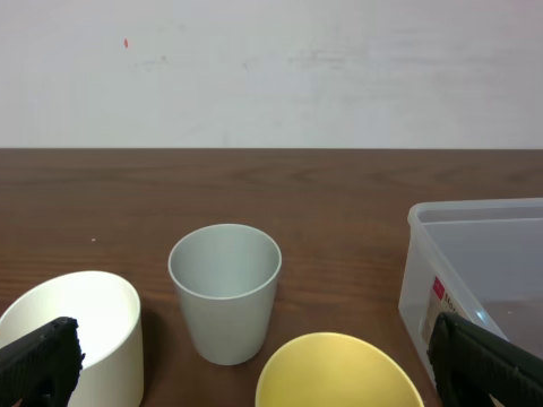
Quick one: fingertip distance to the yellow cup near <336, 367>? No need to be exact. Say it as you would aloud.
thirteen centimetres
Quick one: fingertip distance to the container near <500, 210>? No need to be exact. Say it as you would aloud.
twenty-six centimetres
